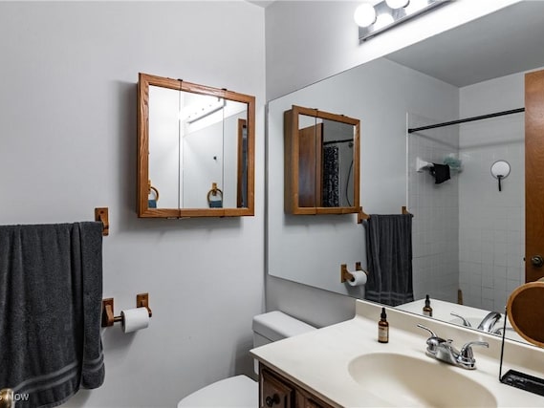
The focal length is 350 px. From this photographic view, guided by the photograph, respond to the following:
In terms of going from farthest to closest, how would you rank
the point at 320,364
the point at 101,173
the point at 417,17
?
1. the point at 101,173
2. the point at 417,17
3. the point at 320,364

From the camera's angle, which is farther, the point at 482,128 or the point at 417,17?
the point at 417,17

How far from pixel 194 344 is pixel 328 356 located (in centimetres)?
93

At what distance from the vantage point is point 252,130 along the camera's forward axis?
6.17 ft

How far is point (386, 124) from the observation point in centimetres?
138

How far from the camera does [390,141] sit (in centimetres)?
136

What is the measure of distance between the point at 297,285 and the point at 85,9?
161cm

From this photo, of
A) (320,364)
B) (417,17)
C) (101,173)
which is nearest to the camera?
(320,364)

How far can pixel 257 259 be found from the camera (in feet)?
6.67

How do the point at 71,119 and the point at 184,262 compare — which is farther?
the point at 184,262

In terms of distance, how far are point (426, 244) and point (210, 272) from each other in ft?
3.60

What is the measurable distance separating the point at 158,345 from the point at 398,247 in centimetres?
121

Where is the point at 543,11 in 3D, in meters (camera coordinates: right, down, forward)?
(0.79, -0.56, 0.99)

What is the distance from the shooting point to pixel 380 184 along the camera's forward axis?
140cm

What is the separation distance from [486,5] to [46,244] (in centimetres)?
177

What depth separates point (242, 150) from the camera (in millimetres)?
1875

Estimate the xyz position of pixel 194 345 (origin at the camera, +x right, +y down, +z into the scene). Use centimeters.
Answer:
(-40, 73, 180)

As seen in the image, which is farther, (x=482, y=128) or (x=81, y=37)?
(x=81, y=37)

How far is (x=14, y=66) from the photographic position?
4.52ft

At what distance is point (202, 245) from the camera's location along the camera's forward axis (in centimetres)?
182

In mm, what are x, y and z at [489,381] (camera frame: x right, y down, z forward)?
(599, 490, 939)

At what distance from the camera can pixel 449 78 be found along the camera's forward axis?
1199 millimetres

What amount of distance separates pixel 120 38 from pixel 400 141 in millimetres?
1318
